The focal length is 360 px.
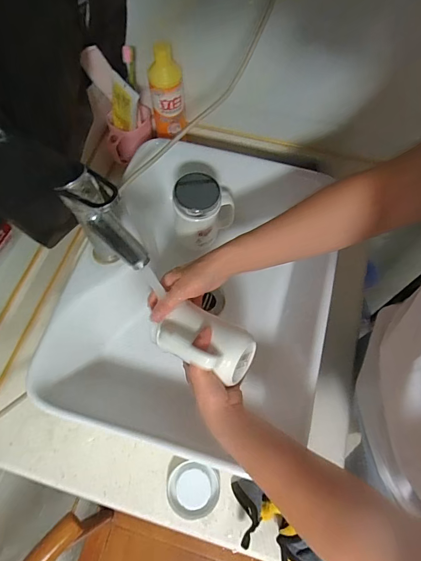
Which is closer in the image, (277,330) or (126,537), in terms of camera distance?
(277,330)

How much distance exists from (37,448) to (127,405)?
0.150m

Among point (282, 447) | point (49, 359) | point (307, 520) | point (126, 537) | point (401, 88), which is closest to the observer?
point (307, 520)

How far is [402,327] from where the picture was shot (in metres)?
0.341

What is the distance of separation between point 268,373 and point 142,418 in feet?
0.679

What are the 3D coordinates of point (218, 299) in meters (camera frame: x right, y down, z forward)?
(0.013, 0.034, 0.630)

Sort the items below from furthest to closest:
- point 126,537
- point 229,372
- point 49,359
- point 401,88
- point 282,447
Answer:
1. point 126,537
2. point 401,88
3. point 49,359
4. point 229,372
5. point 282,447

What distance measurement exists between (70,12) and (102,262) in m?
0.352

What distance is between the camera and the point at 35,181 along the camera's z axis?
1.436 feet

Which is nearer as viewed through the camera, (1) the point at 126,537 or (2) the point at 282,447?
(2) the point at 282,447

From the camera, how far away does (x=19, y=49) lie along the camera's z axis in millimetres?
546

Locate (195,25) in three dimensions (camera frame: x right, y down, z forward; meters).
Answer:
(-0.024, -0.419, 0.593)

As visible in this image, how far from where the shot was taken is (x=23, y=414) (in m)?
0.562

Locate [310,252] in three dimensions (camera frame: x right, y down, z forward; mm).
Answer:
(130, -36, 470)

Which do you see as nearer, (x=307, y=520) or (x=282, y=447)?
(x=307, y=520)

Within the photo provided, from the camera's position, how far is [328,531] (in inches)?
11.70

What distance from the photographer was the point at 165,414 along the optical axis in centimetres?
56.6

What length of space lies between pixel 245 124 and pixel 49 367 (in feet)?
1.826

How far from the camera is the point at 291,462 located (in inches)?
14.25

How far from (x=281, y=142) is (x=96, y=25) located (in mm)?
388

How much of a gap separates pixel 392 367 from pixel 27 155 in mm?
448

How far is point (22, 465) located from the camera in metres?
0.544

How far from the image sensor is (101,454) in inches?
21.66
